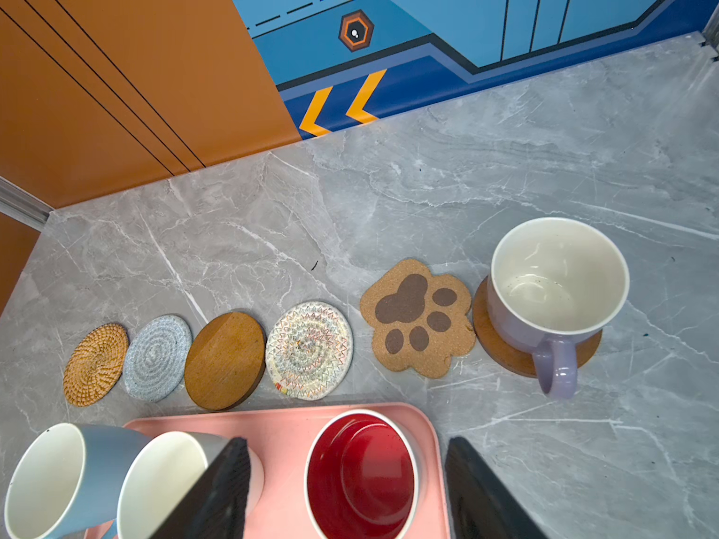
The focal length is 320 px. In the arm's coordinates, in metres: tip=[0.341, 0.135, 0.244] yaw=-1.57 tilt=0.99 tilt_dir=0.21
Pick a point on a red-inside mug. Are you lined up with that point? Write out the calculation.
Red-inside mug: pixel (364, 474)
Spot straight below the gripper: (414, 451)
Error right in the picture ≈ -0.056 m
Error up in the picture ≈ -0.017 m
Picture right, in the arm's axes = (cos(yaw), sin(yaw)) = (cos(-1.57), sin(-1.57)) = (0.001, -1.000)
Picture up, in the arm's axes = (-sin(yaw), cos(yaw)) = (1.000, 0.001)
Move = error right × picture right + error up × picture up = -0.056 × (0.001, -1.000) + (-0.017) × (1.000, 0.001) = (-0.017, 0.056) m
Target = tip + move = (0.341, 0.135) + (-0.017, 0.056) = (0.324, 0.191) m
Distance to move = √((-0.017)² + 0.056²) = 0.059 m
Lined up (within 0.02 m)? 0.059 ≥ 0.02, so no
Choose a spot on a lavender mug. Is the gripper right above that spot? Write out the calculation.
Lavender mug: pixel (558, 280)
Spot straight below the gripper: (414, 451)
Error right in the picture ≈ 0.140 m
Error up in the picture ≈ 0.132 m
Picture right, in the arm's axes = (cos(yaw), sin(yaw)) = (cos(-1.57), sin(-1.57)) = (0.001, -1.000)
Picture up, in the arm's axes = (-sin(yaw), cos(yaw)) = (1.000, 0.001)
Move = error right × picture right + error up × picture up = 0.140 × (0.001, -1.000) + 0.132 × (1.000, 0.001) = (0.132, -0.140) m
Target = tip + move = (0.341, 0.135) + (0.132, -0.140) = (0.473, -0.005) m
Distance to move = √(0.132² + (-0.140)²) = 0.192 m
Lined up (within 0.02 m)? 0.192 ≥ 0.02, so no
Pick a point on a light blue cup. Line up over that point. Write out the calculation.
Light blue cup: pixel (57, 488)
Spot straight below the gripper: (414, 451)
Error right in the picture ≈ -0.341 m
Error up in the picture ≈ -0.027 m
Picture right, in the arm's axes = (cos(yaw), sin(yaw)) = (cos(-1.57), sin(-1.57)) = (0.001, -1.000)
Picture up, in the arm's axes = (-sin(yaw), cos(yaw)) = (1.000, 0.001)
Move = error right × picture right + error up × picture up = -0.341 × (0.001, -1.000) + (-0.027) × (1.000, 0.001) = (-0.027, 0.341) m
Target = tip + move = (0.341, 0.135) + (-0.027, 0.341) = (0.314, 0.476) m
Distance to move = √((-0.027)² + 0.341²) = 0.342 m
Lined up before the move (within 0.02 m)? 0.342 ≥ 0.02, so no
